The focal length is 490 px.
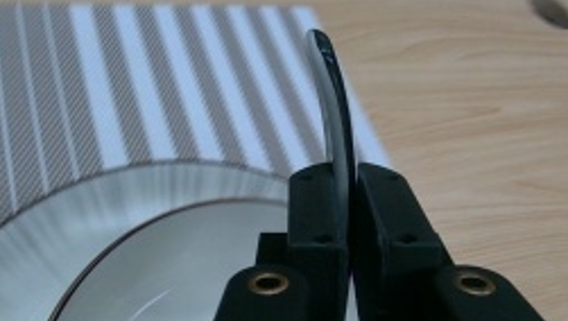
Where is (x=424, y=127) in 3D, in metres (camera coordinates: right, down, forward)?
(0.087, -0.020, 0.305)

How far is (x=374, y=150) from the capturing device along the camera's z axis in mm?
282

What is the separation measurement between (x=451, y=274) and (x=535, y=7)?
17.18 inches

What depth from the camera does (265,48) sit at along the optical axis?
30.5 cm

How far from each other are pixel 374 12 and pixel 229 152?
175 millimetres

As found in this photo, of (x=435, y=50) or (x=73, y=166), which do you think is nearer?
(x=73, y=166)

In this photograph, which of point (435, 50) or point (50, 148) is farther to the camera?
point (435, 50)

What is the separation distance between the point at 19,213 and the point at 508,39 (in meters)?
0.37

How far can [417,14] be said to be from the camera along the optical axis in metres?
0.37

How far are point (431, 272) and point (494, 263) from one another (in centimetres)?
20.8

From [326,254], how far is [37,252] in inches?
5.40

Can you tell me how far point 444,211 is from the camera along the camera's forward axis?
0.27m

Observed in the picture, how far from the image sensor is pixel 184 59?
0.919 ft

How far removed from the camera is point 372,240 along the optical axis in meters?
0.09

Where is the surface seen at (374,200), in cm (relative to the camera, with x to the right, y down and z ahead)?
(1.7, 0.8, 9.4)

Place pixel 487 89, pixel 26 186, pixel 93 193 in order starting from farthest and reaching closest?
pixel 487 89
pixel 26 186
pixel 93 193

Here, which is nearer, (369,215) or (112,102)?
(369,215)

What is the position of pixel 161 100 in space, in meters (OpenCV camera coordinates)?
(-0.063, -0.031, 0.260)

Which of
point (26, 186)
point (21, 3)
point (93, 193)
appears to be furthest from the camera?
point (21, 3)

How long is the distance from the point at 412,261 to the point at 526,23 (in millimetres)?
403

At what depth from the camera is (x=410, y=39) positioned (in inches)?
13.90

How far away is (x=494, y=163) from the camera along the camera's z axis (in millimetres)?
305

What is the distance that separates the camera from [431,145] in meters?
0.30
